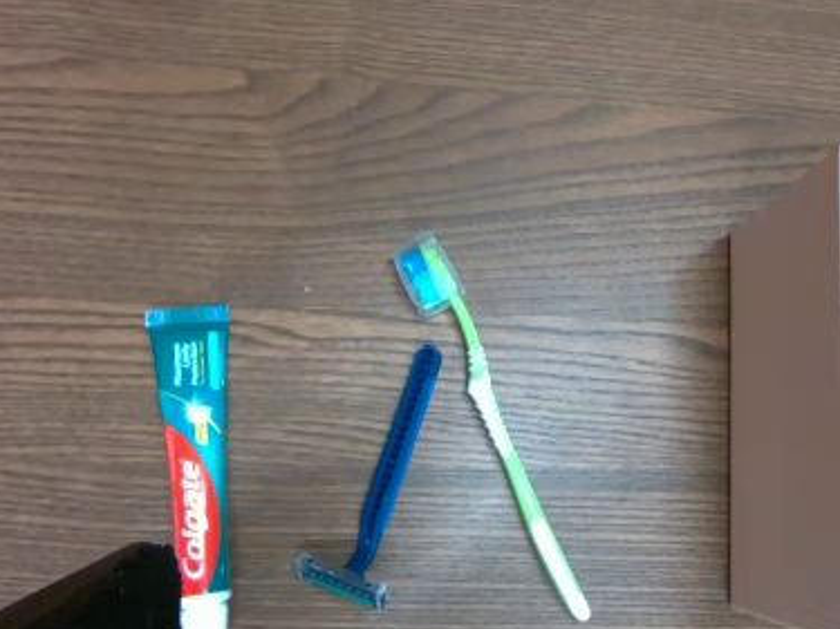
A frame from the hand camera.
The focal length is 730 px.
**With x growing to the right, is centre_x minus the toothpaste tube's x greater than zero?**
yes

**Should an alarm that triggers when the toothpaste tube is right of the gripper in the camera view stay silent?**
yes

